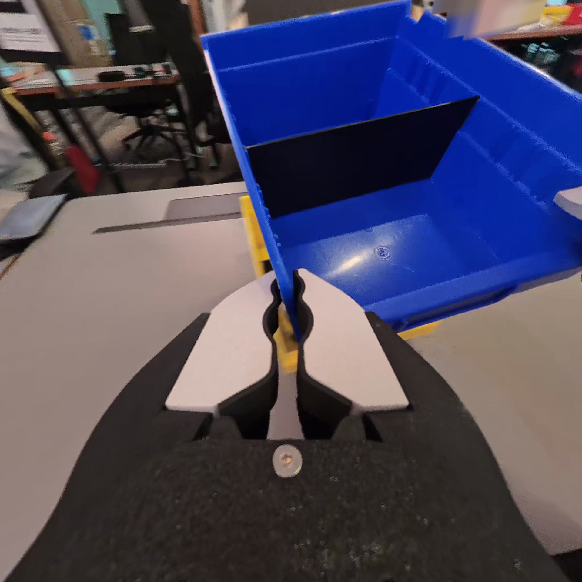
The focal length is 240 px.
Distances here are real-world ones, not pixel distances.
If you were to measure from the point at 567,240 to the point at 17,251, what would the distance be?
0.861 m

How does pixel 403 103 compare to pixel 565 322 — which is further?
pixel 565 322

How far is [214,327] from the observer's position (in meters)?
0.087

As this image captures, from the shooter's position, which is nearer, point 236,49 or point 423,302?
point 423,302

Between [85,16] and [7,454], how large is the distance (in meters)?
6.272

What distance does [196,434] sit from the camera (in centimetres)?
5.7

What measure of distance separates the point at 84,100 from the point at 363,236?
2656 millimetres

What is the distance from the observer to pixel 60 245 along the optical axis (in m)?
0.520

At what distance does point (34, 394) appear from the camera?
0.318 meters

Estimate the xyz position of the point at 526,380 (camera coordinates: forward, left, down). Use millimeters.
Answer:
(307, -297, 112)

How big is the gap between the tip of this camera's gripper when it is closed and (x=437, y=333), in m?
0.309

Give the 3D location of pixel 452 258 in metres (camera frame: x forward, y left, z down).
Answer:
(0.218, -0.144, -0.029)

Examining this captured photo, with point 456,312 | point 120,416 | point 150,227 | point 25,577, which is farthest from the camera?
point 150,227

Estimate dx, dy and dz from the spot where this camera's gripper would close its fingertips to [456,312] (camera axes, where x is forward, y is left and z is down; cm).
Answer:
(1.7, -11.0, 2.4)

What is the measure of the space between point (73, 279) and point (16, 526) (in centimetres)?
35.6

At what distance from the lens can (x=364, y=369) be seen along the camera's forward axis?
0.237 ft

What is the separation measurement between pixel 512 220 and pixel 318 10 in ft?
1.611

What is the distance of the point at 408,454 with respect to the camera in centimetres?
5.3

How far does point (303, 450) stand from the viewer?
0.051m

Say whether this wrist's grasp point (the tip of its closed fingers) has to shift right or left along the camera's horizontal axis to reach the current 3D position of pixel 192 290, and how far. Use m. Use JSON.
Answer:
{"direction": "left", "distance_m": 0.171}

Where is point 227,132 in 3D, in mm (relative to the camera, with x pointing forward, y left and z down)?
(1452, 378, -946)

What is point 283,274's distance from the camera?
0.113m

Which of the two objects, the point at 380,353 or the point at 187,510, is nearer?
the point at 187,510

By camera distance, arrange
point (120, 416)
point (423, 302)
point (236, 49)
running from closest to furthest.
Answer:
1. point (120, 416)
2. point (423, 302)
3. point (236, 49)

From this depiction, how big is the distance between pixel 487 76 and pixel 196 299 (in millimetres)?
425

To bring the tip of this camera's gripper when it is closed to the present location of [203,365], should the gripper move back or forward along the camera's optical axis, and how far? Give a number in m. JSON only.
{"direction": "back", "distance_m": 0.070}

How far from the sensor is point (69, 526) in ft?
0.143
